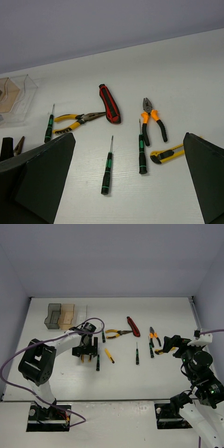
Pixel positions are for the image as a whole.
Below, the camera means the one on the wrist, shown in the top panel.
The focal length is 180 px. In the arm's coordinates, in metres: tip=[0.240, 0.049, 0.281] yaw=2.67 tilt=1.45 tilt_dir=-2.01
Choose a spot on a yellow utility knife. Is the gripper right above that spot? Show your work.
Yellow utility knife: pixel (169, 154)
Where the gripper would land: (161, 196)
Error right in the image ≈ 0.026 m
Error up in the image ≈ 0.084 m
Image right, in the arm's axes = (cos(yaw), sin(yaw)) = (cos(2.67), sin(2.67)) = (-0.891, 0.454)
Image up, in the arm's axes = (-sin(yaw), cos(yaw)) = (-0.454, -0.891)
Move = error right · image right + error up · image up = 0.026 · (-0.891, 0.454) + 0.084 · (-0.454, -0.891) = (-0.061, -0.063) m
Goal = tip + move = (0.240, 0.049) + (-0.061, -0.063) = (0.179, -0.014) m
Length of the move = √((-0.061)² + (-0.063)²) = 0.088 m
Lined up (within 0.02 m)? 0.088 ≥ 0.02, so no
